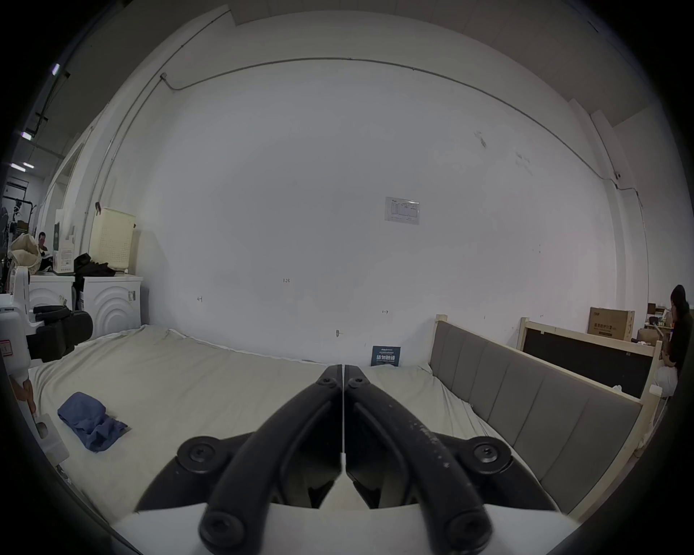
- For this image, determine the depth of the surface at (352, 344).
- Approx. 121.6 cm.
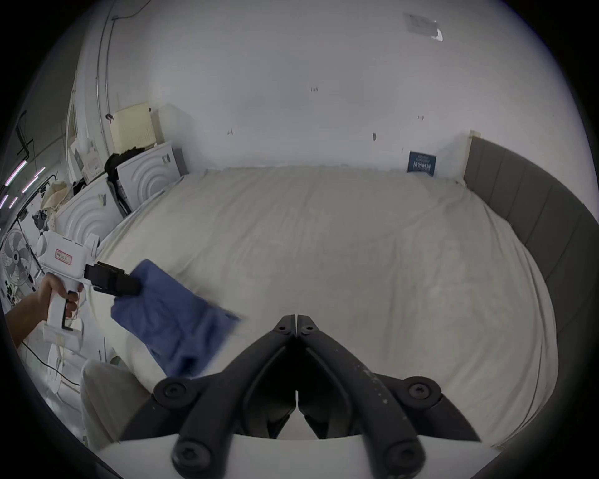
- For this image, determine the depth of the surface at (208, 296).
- Approx. 33.6 cm.
